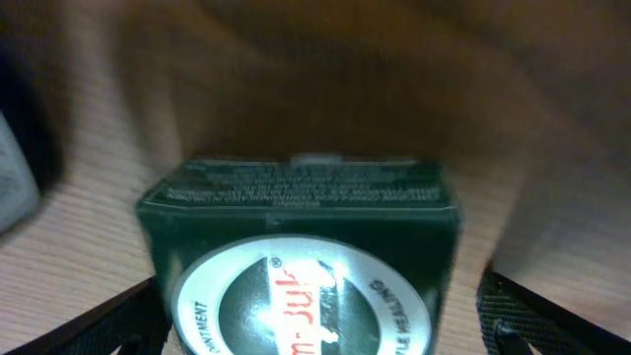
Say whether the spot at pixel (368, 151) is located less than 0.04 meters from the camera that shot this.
No
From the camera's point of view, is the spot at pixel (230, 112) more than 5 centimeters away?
Yes
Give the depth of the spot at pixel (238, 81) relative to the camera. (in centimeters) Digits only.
7.0
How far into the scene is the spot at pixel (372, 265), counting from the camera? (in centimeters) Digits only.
5.9
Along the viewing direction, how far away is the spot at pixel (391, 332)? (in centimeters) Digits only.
6.7
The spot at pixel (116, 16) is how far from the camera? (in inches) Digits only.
2.6
